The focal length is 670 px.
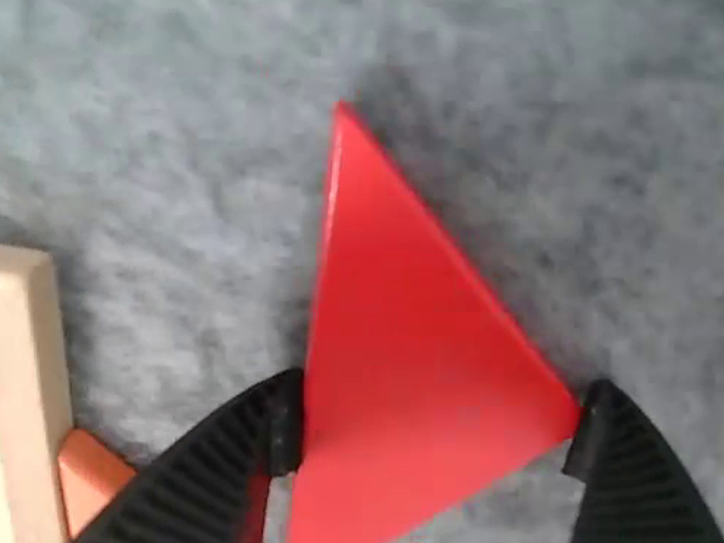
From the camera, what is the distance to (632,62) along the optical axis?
0.09 m

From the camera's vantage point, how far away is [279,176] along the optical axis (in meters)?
0.10

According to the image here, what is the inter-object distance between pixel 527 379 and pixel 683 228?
3.4 cm

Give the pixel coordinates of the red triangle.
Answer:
(400, 350)

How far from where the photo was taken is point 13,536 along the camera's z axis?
0.13 m

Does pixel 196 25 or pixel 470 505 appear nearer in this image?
pixel 196 25

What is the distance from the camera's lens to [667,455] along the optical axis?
9.8 cm

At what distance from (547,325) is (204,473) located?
0.198 ft

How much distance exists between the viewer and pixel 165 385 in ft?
0.40

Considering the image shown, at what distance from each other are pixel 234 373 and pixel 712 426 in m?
0.09

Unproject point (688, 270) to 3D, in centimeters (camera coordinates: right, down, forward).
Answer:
(5.2, 0.0, 10.8)

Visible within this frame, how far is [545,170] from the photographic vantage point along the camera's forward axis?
0.332 feet

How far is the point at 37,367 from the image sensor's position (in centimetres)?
10.9

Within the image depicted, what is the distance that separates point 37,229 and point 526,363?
0.08 meters

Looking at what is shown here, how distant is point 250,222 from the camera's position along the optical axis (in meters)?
0.11

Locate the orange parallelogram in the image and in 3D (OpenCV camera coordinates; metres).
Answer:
[91, 473], at (-0.050, 0.037, 0.122)

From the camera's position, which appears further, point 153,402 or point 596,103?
point 153,402

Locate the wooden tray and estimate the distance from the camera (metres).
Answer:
(33, 363), 0.109 metres

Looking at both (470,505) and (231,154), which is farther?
(470,505)

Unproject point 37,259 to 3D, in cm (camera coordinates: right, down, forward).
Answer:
(-5.1, -0.2, 10.6)
